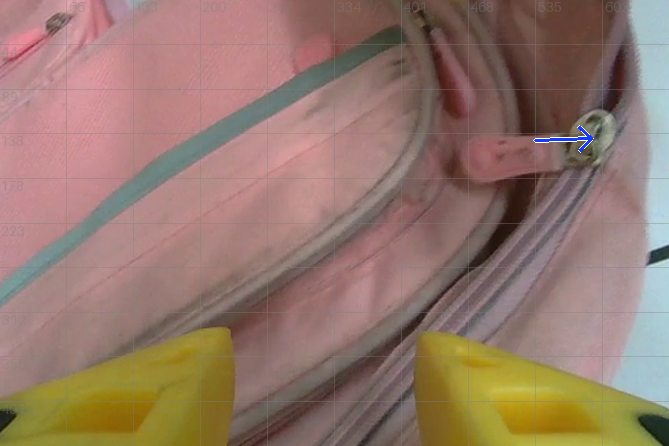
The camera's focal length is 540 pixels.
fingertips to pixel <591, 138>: 0.086 m.
